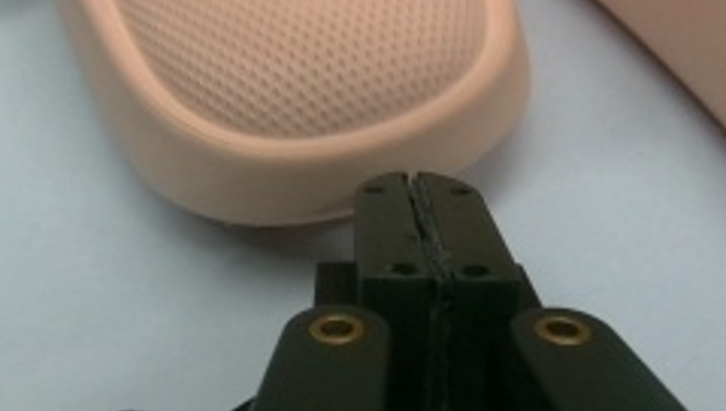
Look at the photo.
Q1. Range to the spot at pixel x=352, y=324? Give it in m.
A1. The depth of the spot at pixel x=352, y=324 is 0.075 metres.

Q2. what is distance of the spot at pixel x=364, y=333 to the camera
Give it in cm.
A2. From the lens, the spot at pixel x=364, y=333 is about 7.3 centimetres away.

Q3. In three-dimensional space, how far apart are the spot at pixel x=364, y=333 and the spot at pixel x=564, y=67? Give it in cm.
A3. The Euclidean distance from the spot at pixel x=364, y=333 to the spot at pixel x=564, y=67 measures 10.4 centimetres.

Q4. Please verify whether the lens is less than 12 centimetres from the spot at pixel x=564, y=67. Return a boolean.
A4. False

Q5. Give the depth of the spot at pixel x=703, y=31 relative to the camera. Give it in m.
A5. The camera is separated from the spot at pixel x=703, y=31 by 0.137 metres.

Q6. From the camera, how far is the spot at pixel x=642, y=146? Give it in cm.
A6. From the lens, the spot at pixel x=642, y=146 is about 14.1 centimetres away.

